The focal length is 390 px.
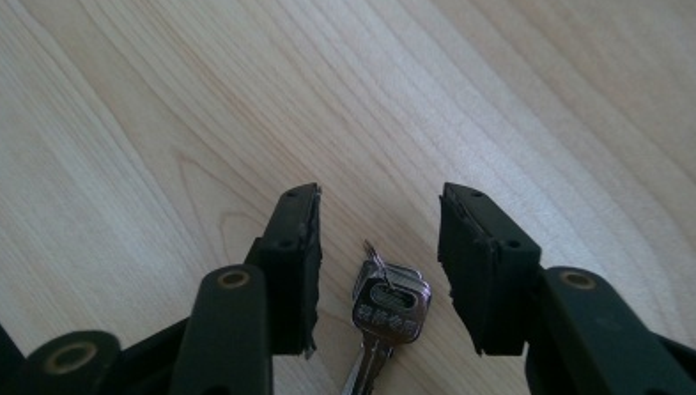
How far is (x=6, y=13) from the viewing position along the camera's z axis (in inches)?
6.20

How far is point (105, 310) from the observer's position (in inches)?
5.95

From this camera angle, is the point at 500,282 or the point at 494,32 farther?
the point at 494,32

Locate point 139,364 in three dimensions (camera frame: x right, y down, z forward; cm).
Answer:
(-3.3, 2.6, 6.1)

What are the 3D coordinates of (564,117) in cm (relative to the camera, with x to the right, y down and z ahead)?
(7.8, -2.9, 13.7)

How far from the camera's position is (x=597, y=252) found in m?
0.136

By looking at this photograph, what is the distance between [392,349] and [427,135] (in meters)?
0.078

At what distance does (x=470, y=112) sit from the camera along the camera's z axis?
140 mm

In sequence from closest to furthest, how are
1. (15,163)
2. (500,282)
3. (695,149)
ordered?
(500,282), (695,149), (15,163)

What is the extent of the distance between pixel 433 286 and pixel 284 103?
8.8 centimetres

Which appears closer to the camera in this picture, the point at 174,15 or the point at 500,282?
the point at 500,282

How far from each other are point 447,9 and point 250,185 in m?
0.098

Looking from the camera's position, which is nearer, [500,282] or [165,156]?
[500,282]

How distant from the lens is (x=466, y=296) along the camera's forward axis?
86mm

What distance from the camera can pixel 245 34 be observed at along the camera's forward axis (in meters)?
0.148

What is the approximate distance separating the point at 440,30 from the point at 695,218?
0.111m

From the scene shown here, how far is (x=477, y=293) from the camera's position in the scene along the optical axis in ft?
0.264

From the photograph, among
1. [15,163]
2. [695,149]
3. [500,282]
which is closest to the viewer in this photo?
[500,282]

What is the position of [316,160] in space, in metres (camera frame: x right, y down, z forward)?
(-0.012, -0.014, 0.145)

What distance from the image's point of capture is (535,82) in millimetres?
138

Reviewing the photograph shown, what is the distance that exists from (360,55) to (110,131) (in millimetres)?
103

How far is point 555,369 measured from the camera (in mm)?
65

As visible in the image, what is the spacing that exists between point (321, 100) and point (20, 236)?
5.26 inches
